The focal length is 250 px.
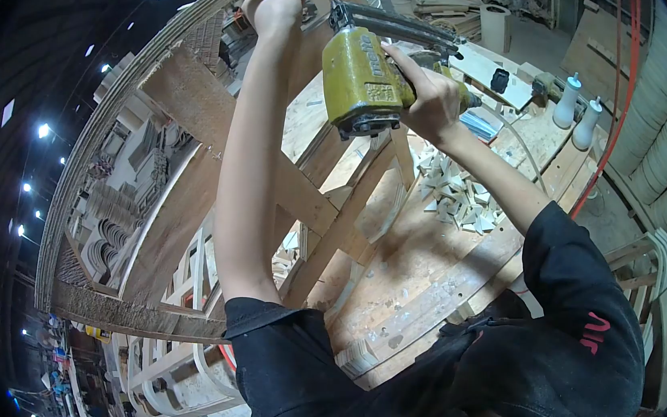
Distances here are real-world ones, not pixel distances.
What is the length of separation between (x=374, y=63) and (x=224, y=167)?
162 millimetres

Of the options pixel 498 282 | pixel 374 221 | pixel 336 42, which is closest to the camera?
pixel 336 42

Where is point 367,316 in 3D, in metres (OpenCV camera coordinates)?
(0.083, 0.276, 0.584)

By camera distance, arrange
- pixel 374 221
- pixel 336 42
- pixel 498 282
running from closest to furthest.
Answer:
1. pixel 336 42
2. pixel 498 282
3. pixel 374 221

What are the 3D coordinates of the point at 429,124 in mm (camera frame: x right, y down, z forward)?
(107, -95, 253)

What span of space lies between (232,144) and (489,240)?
1.832 feet

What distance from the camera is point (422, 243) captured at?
2.009 ft

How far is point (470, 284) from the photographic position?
477mm

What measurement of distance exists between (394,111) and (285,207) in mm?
183

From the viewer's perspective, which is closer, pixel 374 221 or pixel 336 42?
pixel 336 42

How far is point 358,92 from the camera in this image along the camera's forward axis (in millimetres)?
191

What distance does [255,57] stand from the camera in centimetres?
17.2

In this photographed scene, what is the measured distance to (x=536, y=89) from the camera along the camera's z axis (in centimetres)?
53.5

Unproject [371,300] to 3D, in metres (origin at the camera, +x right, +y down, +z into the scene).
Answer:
(0.095, 0.235, 0.598)

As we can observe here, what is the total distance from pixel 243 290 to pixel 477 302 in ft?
1.733

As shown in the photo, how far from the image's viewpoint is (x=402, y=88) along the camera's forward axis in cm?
23.0

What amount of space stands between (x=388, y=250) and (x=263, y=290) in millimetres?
471

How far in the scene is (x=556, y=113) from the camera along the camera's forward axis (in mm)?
473

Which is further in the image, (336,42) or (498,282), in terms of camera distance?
(498,282)

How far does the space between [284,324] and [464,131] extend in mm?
287

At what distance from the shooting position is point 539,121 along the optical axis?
52.4 centimetres

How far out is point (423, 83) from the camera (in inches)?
8.49
